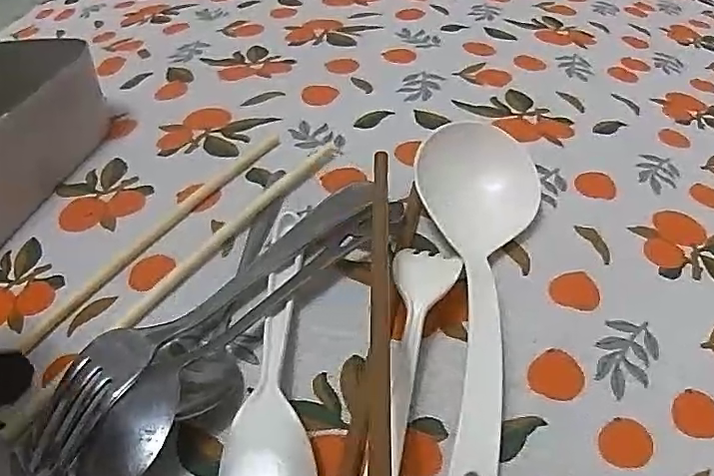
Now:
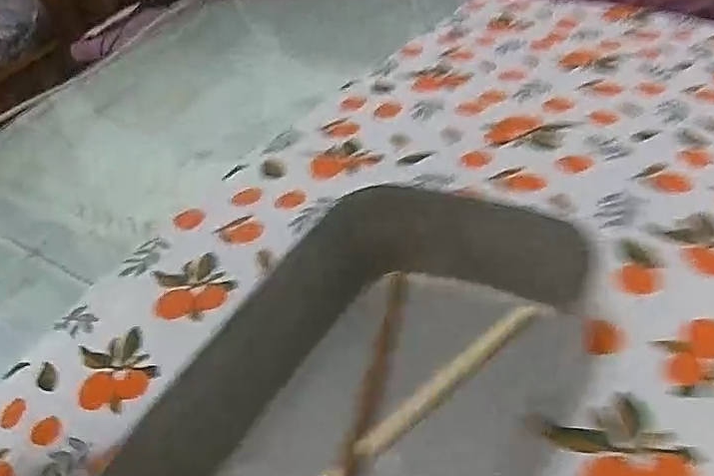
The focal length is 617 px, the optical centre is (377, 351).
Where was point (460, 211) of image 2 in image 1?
[32, 53]
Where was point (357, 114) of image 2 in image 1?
[43, 20]
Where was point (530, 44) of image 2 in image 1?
out of view
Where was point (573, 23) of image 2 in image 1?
out of view
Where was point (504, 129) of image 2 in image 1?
[141, 14]
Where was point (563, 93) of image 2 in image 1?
out of view
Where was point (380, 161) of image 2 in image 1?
hidden
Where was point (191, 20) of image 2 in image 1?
out of view
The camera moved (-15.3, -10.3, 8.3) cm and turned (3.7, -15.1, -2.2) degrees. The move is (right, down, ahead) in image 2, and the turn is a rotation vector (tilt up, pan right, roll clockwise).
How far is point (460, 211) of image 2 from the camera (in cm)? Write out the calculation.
Same point in image 1: (32, 53)
Lens distortion: too large to triangulate
Depth: about 26.9 cm
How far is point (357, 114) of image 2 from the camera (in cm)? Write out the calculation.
Same point in image 1: (43, 20)
Lens distortion: too large to triangulate
Depth: about 45.4 cm
